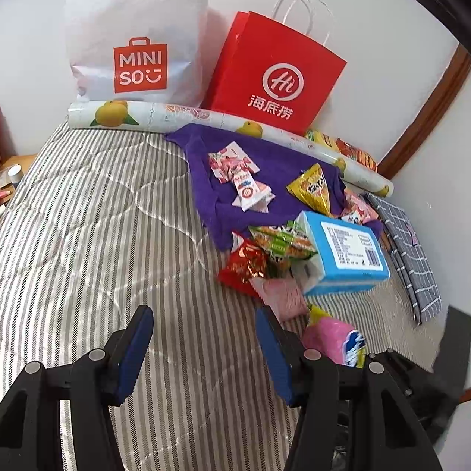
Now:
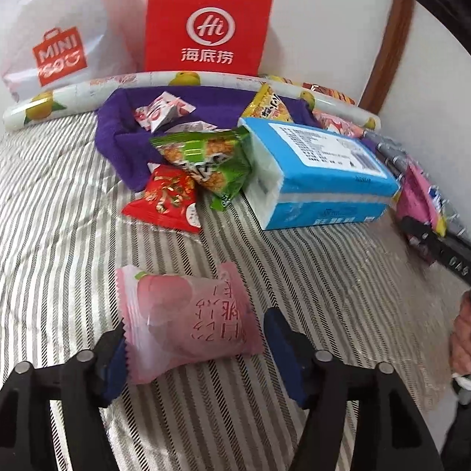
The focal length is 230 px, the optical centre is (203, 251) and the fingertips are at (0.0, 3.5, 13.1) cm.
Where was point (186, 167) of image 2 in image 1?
[269, 253]
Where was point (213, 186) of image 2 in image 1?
[279, 266]
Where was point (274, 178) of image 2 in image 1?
[318, 272]
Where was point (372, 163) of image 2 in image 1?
[376, 257]
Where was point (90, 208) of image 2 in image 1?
[186, 256]
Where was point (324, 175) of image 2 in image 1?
[346, 274]
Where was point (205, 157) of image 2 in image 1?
[285, 254]
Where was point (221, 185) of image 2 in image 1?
[284, 267]
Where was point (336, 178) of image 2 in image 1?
[352, 275]
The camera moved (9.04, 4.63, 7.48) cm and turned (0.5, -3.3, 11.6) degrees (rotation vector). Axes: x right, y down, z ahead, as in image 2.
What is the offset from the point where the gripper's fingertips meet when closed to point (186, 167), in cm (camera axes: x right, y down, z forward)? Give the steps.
Same point in image 1: (269, 253)
Lens distortion: small
Without the rotation = (269, 253) rotated by (-0.5, 3.3, -11.6) degrees = (283, 240)
Shift in x = 283 - 186 = 97 px
Pixels from centre = 283 - 203 = 80 px
Depth = (focal length * move right - pixels from centre * move ahead) / shift = (230 * 9.04 - 80 * 7.48) / 97 = (2079.2 - 598.4) / 97 = 1480.8 / 97 = 15.3 cm
Right of the camera: about -1.2 cm
Down from the camera: about -5.9 cm
Offset = (right, down, depth) - fingertips = (-1.2, -5.9, 15.3) - (0.0, 3.5, 13.1) = (-1.2, -9.4, 2.2) cm
Between the fingers? no
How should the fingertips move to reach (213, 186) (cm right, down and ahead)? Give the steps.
Same point in image 1: (279, 266)
Lens distortion: small
Without the rotation = (279, 266) rotated by (-0.5, 3.3, -11.6) degrees = (296, 251)
Shift in x = 296 - 213 = 83 px
Pixels from centre = 296 - 203 = 93 px
Depth = (focal length * move right - pixels from centre * move ahead) / shift = (230 * 9.04 - 93 * 7.48) / 83 = (2079.2 - 695.64) / 83 = 1383.56 / 83 = 16.7 cm
Right of the camera: about 0.7 cm
Down from the camera: about -4.9 cm
Offset = (right, down, depth) - fingertips = (0.7, -4.9, 16.7) - (0.0, 3.5, 13.1) = (0.7, -8.4, 3.6) cm
Between the fingers? no
